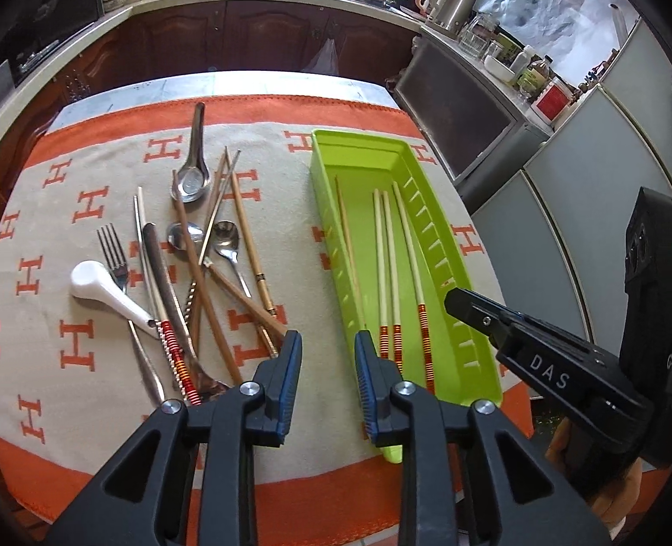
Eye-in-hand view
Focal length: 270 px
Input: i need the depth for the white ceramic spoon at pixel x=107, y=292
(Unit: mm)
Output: 153 mm
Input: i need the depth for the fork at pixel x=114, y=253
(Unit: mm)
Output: 178 mm
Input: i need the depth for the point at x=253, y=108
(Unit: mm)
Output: 301 mm
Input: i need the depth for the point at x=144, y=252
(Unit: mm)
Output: 186 mm
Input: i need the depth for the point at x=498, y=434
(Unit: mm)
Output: 56 mm
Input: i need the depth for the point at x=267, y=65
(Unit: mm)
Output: 748 mm
